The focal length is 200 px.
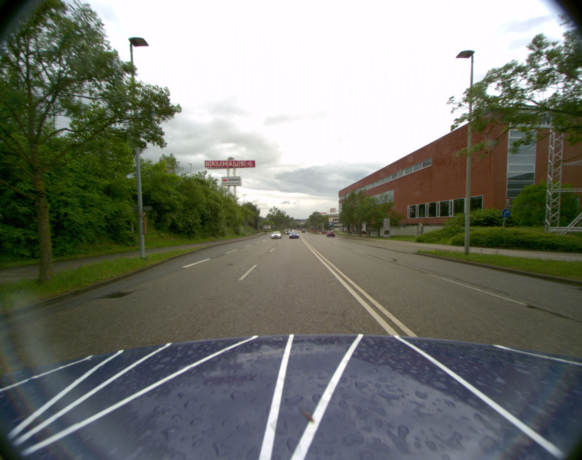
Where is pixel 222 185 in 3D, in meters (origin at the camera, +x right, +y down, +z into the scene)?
(-14.84, -9.93, 43.69)

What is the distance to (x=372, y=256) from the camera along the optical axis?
41.9 feet

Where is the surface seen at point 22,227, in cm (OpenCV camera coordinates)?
(-1288, -24, 974)

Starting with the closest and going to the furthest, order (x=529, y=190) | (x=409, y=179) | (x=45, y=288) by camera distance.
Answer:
(x=45, y=288), (x=529, y=190), (x=409, y=179)

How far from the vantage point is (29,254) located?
9.70m

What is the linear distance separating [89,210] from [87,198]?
0.83 m

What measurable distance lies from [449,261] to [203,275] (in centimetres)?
1196

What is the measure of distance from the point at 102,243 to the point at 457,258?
874 inches

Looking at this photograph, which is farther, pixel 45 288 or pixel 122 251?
pixel 122 251

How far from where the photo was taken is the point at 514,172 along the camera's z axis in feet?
80.6

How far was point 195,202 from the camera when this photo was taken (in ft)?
82.6

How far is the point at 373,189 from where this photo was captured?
55.4m

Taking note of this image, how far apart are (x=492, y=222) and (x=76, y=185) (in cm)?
3350

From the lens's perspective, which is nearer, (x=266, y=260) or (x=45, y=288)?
(x=45, y=288)

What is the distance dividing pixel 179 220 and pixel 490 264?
26.2 m

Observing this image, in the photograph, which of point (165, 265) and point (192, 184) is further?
point (192, 184)

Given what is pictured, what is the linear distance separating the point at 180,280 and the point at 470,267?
12227 mm

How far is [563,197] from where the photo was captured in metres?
16.5

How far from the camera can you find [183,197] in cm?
2214

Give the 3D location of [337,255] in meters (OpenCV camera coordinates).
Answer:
(2.95, 1.53, 13.25)

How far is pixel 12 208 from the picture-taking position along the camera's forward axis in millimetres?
8998

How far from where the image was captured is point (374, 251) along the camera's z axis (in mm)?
16368

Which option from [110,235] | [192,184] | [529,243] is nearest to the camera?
[529,243]
